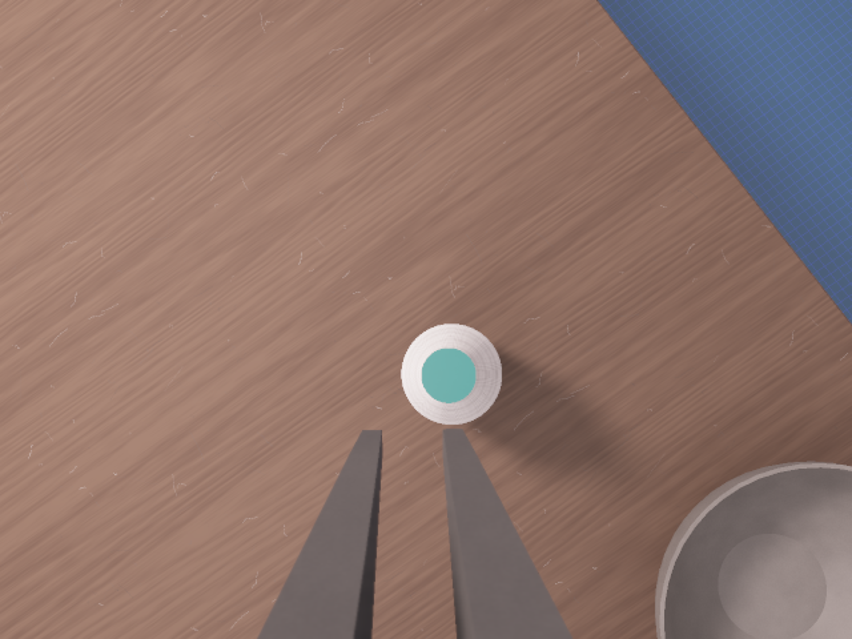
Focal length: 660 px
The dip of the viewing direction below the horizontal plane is 84 deg.
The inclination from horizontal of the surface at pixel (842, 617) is 30 deg.
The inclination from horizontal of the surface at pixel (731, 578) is 0 deg.
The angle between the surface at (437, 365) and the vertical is 90 deg.
